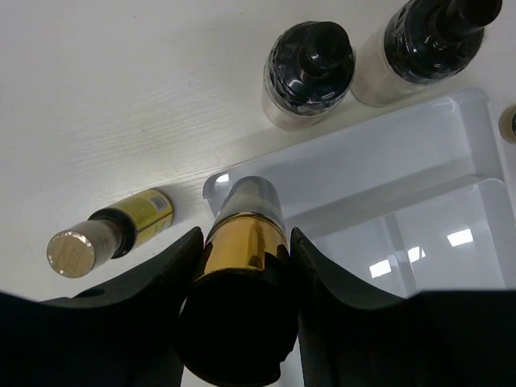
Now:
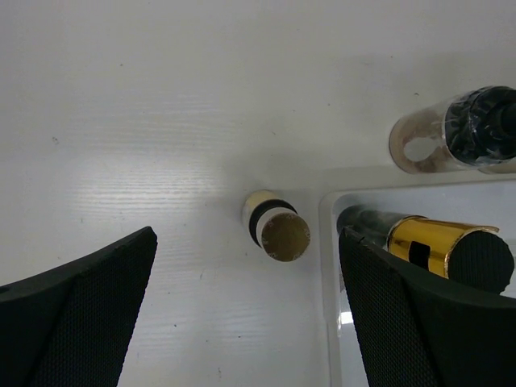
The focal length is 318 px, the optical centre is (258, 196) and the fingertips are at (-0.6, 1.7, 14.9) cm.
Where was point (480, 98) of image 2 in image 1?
[280, 44]
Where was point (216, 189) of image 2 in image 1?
[104, 200]
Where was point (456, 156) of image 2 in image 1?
[288, 109]
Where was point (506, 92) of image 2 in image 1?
[308, 27]
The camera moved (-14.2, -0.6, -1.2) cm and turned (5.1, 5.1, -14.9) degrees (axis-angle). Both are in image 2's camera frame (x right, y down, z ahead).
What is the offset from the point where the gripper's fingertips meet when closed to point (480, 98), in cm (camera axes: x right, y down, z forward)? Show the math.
Same point in image 1: (280, 44)
Lens distortion: small
Without the rotation = (280, 44) rotated by (-5.1, -5.1, 14.9) degrees = (285, 85)
Parallax in x = 285 - 480 = -195 px
Pixels from centre = 285 - 258 = 27 px
Depth = (focal length · move right - pixels from centre · move ahead) / parallax = (318 · (-14.2) - 27 · (-1.2)) / (-195) = (-4515.6 - (-32.4)) / (-195) = -4483.2 / (-195) = 23.0 cm
Right of the camera ≈ 16.3 cm
Down from the camera ≈ -7.2 cm
Offset = (right, down, depth) - fingertips = (16.3, -7.2, 23.0) - (-0.6, 1.7, 14.9) = (16.9, -8.9, 8.1) cm
Would closing now pinch that exact spot? no
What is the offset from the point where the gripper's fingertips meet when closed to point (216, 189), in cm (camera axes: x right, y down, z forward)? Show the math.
Same point in image 1: (104, 200)
Lens distortion: small
Without the rotation = (104, 200) rotated by (-5.1, -5.1, 14.9) degrees = (68, 183)
Parallax in x = 68 - 216 = -148 px
Pixels from centre = 68 - 258 = -190 px
Depth = (focal length · move right - pixels from centre · move ahead) / parallax = (318 · (-14.2) - (-190) · (-1.2)) / (-148) = (-4515.6 - 228) / (-148) = -4743.6 / (-148) = 32.1 cm
Right of the camera = (x - centre x) · depth / focal length = (216 - 258) · 32.1 / 318 = -4.2 cm
Down from the camera = (y - centre y) · depth / focal length = (189 - 196) · 32.1 / 318 = -0.7 cm
Offset = (right, down, depth) - fingertips = (-4.2, -0.7, 32.1) - (-0.6, 1.7, 14.9) = (-3.6, -2.4, 17.2) cm
Would closing now pinch that exact spot? no
